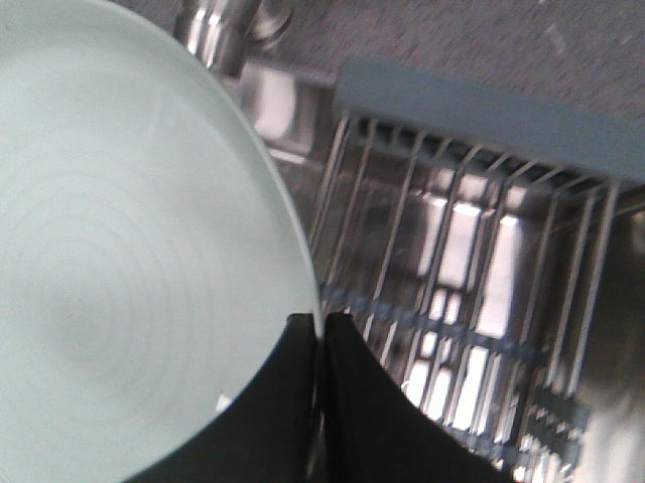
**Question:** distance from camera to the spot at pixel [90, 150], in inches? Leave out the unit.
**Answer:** 6

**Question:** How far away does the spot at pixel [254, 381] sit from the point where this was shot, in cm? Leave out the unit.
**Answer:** 9

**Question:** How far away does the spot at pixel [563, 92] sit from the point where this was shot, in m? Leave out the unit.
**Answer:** 0.31

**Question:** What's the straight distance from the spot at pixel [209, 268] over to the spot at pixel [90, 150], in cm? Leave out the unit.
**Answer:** 5

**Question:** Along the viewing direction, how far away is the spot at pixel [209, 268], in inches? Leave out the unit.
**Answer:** 6

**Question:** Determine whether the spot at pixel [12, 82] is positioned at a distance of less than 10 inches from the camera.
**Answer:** yep

